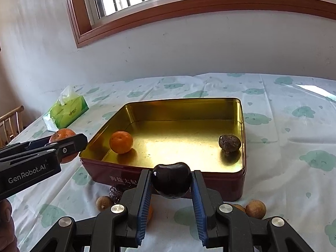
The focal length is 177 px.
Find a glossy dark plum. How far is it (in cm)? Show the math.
Pixel: (171, 184)
Endpoints: (170, 164), (173, 198)
Size in the image = √((173 − 170)² + (198 − 164)²) = 34 px
Real size ≈ 2.3 cm
Depth = focal length × real size / size in the image = 177 × 2.3 / 34 = 12.0 cm
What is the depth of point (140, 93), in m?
0.54
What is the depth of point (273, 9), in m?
0.43
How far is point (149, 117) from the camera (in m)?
0.38
